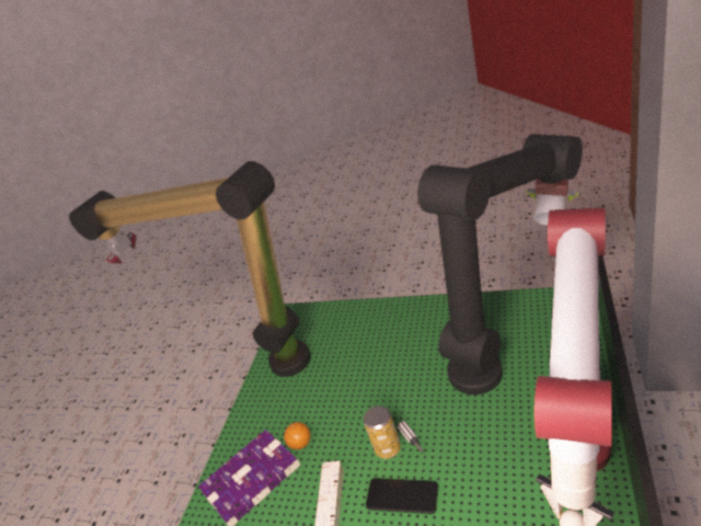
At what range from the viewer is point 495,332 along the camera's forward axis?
4.594ft

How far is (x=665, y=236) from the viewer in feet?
5.383

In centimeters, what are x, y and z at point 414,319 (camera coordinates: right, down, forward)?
(19.6, 17.3, 173.5)

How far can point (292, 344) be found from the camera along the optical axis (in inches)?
65.28

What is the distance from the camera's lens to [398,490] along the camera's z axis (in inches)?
50.38

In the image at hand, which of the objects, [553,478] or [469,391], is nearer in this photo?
[553,478]

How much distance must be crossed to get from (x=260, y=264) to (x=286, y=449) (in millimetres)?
473

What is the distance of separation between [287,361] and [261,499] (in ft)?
1.372

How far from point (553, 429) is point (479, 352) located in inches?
23.93

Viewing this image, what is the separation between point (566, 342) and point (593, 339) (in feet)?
0.133

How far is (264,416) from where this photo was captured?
1.572 meters

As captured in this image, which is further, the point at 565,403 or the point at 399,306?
the point at 399,306

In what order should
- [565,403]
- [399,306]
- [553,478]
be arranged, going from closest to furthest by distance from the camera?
[565,403] → [553,478] → [399,306]

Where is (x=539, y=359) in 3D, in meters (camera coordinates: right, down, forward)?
(0.494, 0.254, 1.486)

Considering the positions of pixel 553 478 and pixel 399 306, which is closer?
pixel 553 478

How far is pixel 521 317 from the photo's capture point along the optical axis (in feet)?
5.335

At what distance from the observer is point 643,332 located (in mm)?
1974

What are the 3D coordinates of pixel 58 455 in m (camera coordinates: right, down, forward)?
(-1.312, 0.865, 2.531)

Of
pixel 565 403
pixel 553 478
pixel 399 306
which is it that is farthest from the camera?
pixel 399 306

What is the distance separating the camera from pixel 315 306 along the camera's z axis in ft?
6.279

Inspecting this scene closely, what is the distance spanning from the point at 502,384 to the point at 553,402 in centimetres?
72.0

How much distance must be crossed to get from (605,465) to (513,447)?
0.193m

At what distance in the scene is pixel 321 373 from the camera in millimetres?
1652
